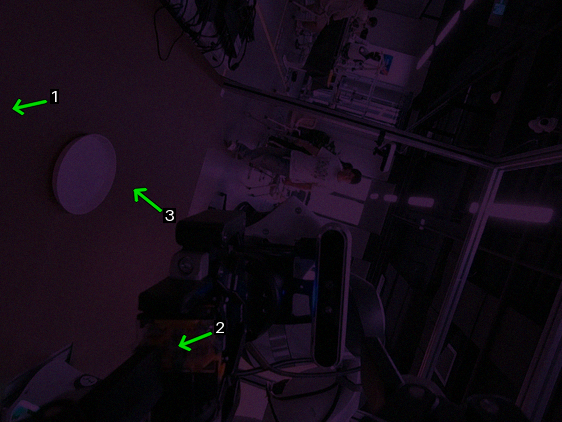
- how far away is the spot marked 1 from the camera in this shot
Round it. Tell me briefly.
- Maybe 0.57 m.
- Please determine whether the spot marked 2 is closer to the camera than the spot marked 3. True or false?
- true
